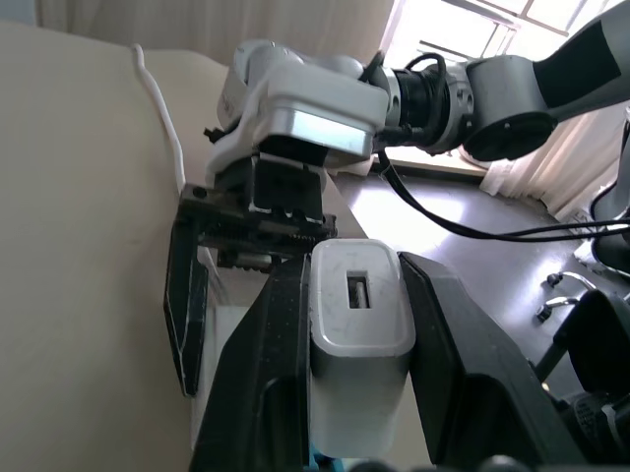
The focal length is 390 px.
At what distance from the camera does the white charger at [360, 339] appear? approximately 7.7 cm
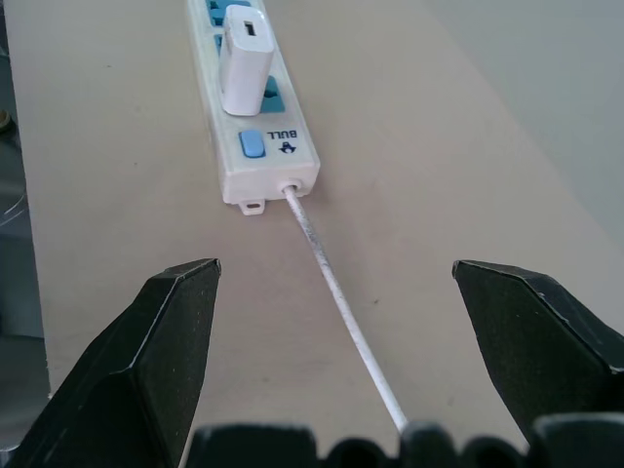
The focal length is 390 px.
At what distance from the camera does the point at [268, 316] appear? approximately 22.2 cm
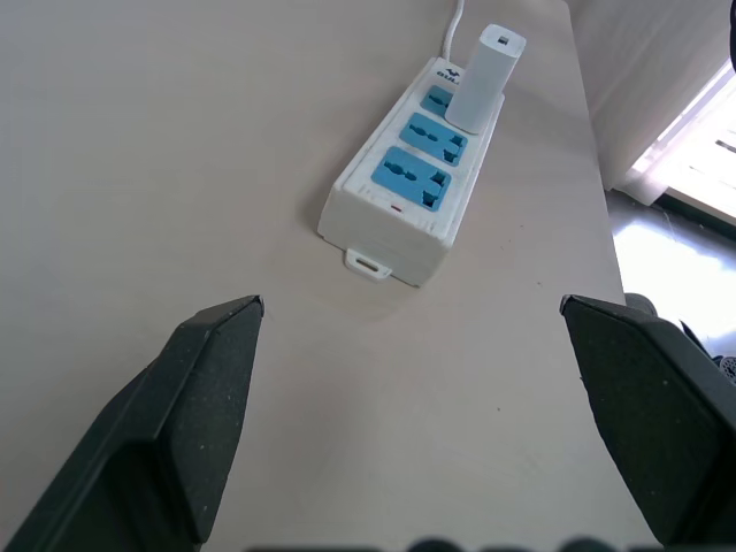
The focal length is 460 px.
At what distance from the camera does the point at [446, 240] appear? approximately 18.9 cm
